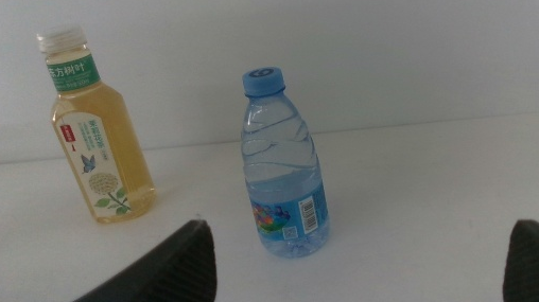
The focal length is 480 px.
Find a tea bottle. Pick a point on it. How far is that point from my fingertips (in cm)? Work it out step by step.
Where the fingertips would meet: at (362, 255), depth ≈ 11.9 cm
Tea bottle: at (97, 128), depth ≈ 47.0 cm
Ahead = object depth − fingertip depth = 47.0 − 11.9 = 35.1 cm
Right of the fingertips ≈ -23.9 cm
Down from the fingertips ≈ -3.0 cm
Distance = √(ahead² + right² + down²) = √(35.1² + (-23.9)² + (-3.0)²) = 42.6 cm
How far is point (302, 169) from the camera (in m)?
0.391
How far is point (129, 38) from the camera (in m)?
0.634
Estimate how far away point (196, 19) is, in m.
0.613
